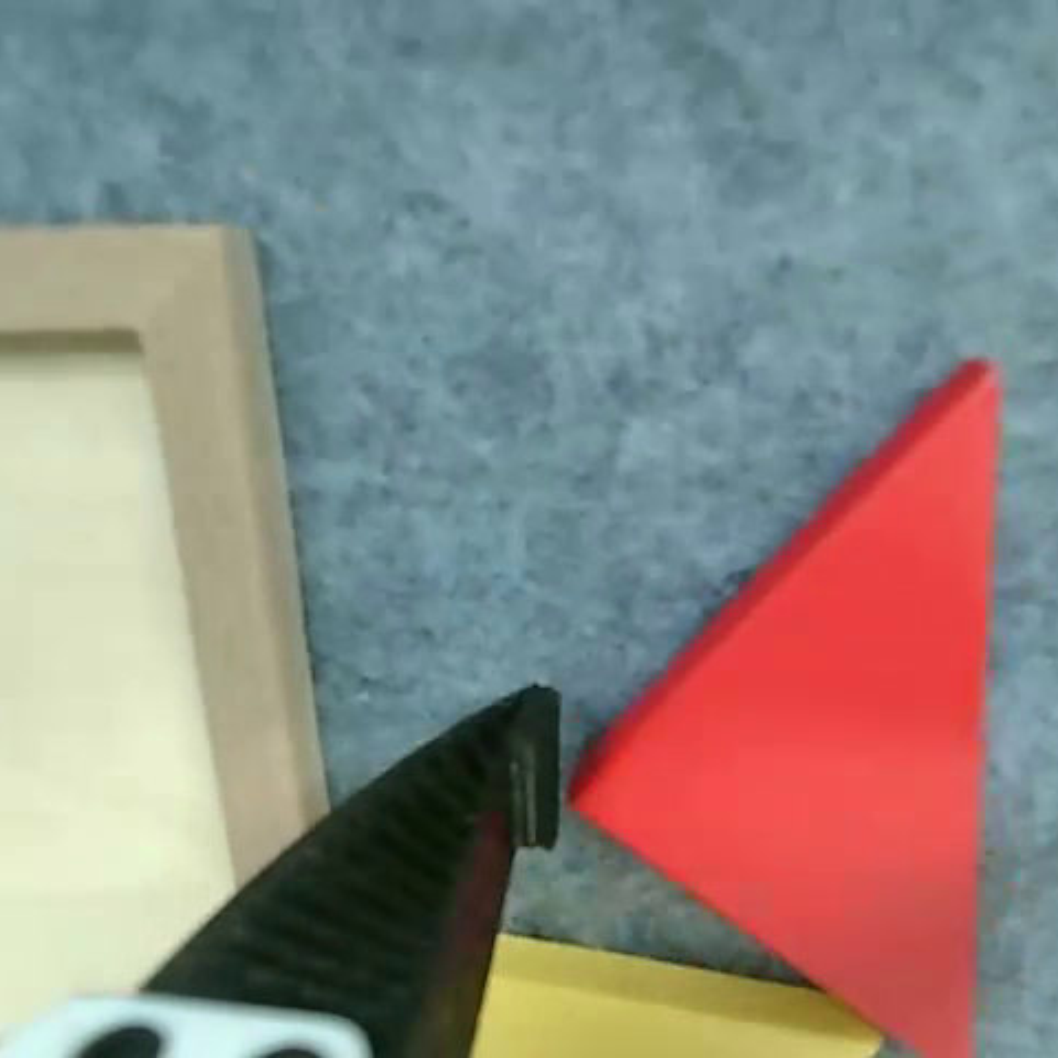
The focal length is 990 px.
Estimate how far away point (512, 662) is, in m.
0.123
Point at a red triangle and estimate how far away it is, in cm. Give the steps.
Position in the image: (840, 728)
Edge pixels: (637, 697), (983, 710)
Apparent size = √((983 − 637)² + (710 − 697)²) = 346 px
Real size ≈ 4.0 cm
Depth = focal length × real size ÷ apparent size = 990 × 4.0 ÷ 346 = 11.4 cm
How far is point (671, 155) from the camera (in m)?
0.103
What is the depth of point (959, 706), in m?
0.114
